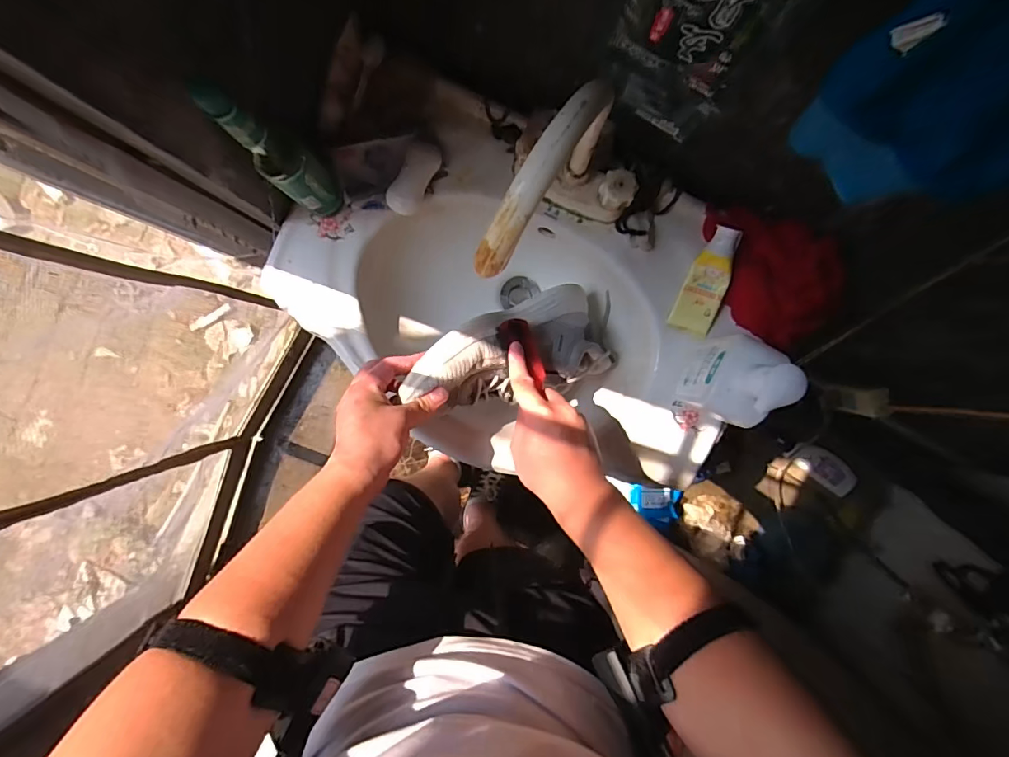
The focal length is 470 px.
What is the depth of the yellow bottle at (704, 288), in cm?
53.8
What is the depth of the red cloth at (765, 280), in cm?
52.2
